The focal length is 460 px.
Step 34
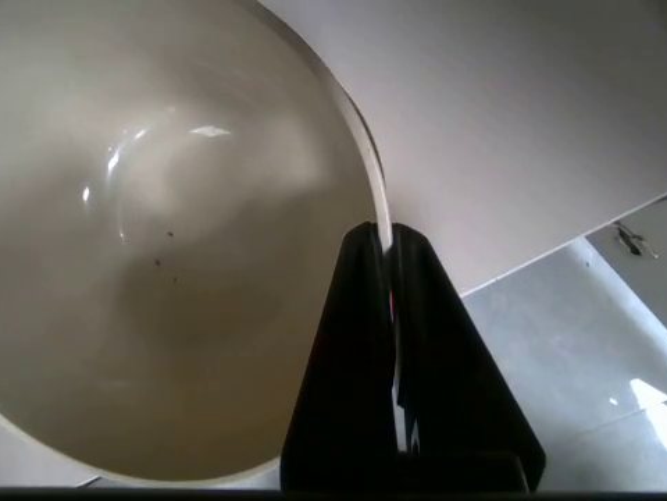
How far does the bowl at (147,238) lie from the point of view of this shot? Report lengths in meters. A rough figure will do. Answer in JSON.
{"answer_m": 0.19}
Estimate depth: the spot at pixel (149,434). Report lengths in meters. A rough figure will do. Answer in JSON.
{"answer_m": 0.16}
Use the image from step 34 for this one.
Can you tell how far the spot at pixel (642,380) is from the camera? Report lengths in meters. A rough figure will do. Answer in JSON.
{"answer_m": 0.52}
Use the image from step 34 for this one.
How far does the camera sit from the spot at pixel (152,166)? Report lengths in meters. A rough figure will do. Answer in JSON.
{"answer_m": 0.19}
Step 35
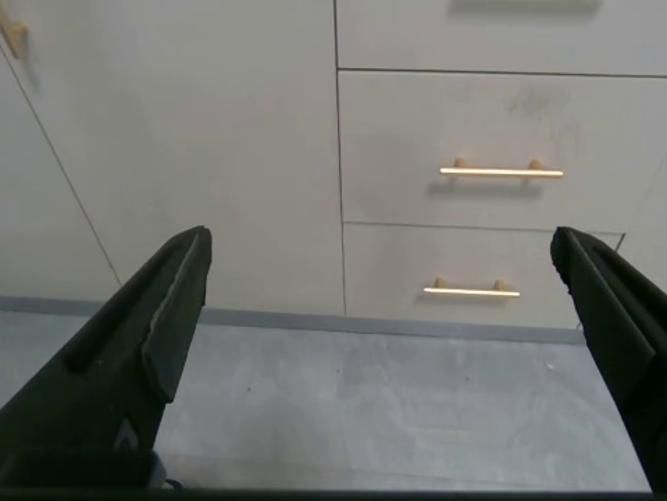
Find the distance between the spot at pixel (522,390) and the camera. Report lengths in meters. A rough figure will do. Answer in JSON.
{"answer_m": 0.79}
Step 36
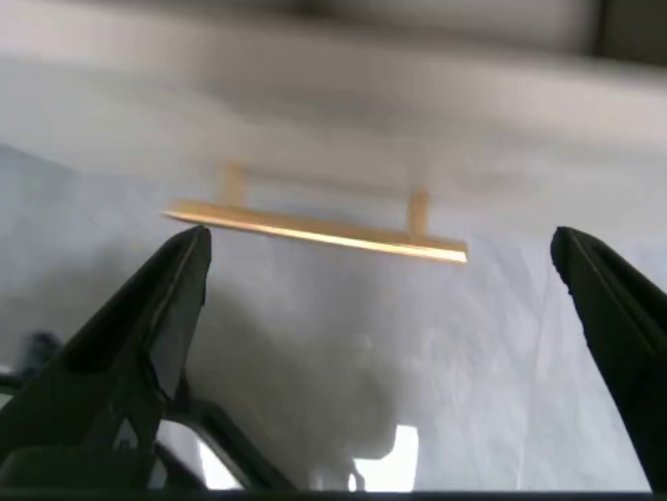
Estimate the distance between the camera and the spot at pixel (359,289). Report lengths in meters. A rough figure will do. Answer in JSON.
{"answer_m": 0.65}
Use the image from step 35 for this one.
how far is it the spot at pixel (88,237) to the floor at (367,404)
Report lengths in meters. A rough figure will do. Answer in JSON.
{"answer_m": 0.56}
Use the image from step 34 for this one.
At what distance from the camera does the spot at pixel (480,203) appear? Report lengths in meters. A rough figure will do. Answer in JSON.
{"answer_m": 0.19}
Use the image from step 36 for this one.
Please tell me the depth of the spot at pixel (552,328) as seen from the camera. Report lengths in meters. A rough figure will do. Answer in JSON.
{"answer_m": 0.64}
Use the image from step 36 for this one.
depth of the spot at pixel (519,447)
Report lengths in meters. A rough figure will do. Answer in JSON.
{"answer_m": 0.62}
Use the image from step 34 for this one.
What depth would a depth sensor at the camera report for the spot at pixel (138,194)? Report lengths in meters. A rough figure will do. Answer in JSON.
{"answer_m": 0.19}
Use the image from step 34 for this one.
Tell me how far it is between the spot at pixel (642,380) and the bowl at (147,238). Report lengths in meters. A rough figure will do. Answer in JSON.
{"answer_m": 0.57}
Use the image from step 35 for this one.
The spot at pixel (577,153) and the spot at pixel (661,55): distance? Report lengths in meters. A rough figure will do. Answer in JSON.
{"answer_m": 0.14}
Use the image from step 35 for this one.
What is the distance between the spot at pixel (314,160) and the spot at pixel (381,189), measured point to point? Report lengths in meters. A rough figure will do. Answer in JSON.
{"answer_m": 0.11}
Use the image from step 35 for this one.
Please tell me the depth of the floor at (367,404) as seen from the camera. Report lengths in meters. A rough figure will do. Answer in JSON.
{"answer_m": 0.78}
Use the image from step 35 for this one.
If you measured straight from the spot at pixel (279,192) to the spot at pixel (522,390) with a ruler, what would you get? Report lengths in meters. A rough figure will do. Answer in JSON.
{"answer_m": 0.54}
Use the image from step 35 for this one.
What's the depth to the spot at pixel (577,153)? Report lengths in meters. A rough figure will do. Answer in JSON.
{"answer_m": 0.59}
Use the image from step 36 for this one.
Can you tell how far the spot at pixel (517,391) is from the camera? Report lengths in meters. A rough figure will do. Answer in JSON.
{"answer_m": 0.63}
